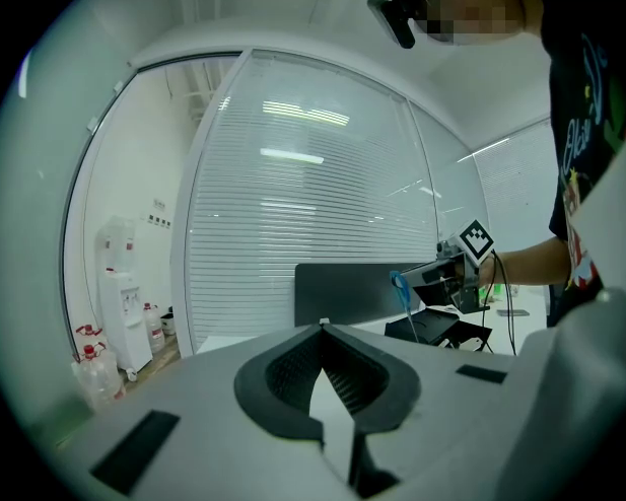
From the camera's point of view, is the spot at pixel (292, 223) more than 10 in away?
yep
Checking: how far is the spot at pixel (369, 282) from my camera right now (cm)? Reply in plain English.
The spot at pixel (369, 282) lies at roughly 57.7 cm from the camera.
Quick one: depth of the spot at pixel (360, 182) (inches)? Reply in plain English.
In this image, the depth of the spot at pixel (360, 182) is roughly 25.1 in.
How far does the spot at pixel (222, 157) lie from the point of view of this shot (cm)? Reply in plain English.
Seen from the camera, the spot at pixel (222, 157) lies at a depth of 47.8 cm.
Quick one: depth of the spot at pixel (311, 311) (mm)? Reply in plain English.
From the viewpoint of this photo, the spot at pixel (311, 311) is 506 mm away.
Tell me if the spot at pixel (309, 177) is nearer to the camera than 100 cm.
yep
